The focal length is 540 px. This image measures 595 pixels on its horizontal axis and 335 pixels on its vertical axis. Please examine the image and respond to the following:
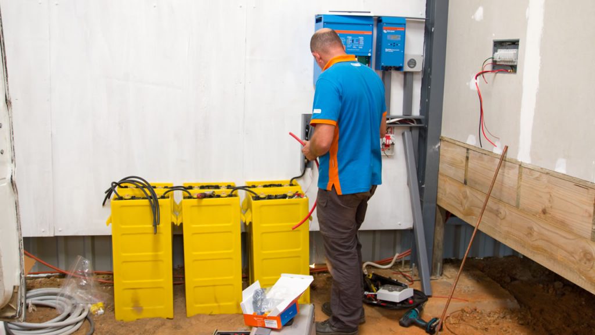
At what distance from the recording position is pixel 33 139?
3541 millimetres

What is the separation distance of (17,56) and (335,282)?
2461 mm

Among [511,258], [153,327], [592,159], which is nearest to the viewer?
[592,159]

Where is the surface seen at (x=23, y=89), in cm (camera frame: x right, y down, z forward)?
(-178, -50, 348)

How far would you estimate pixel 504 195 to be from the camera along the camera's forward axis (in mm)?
2869

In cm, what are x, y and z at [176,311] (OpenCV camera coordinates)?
(-77, 92, 344)

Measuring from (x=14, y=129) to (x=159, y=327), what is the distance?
1.64 meters

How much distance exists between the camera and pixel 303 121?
3762 mm

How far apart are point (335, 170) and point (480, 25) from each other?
48.3 inches

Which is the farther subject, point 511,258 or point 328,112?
point 511,258

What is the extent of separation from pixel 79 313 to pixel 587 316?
3146 mm

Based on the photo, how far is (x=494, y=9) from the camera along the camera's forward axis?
117 inches

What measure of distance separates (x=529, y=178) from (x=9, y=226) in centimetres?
240

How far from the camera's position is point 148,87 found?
3594 mm

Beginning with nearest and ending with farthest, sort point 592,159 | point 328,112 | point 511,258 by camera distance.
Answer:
point 592,159
point 328,112
point 511,258

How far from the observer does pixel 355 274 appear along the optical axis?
3.00m

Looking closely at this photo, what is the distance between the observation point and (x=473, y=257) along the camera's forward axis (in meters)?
4.22

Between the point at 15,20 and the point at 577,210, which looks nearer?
the point at 577,210

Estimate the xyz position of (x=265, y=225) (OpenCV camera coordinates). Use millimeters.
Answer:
(-196, 361, 3320)

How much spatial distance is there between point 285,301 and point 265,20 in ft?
6.45

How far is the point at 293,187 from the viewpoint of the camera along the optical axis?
141 inches

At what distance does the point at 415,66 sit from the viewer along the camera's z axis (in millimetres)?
3754
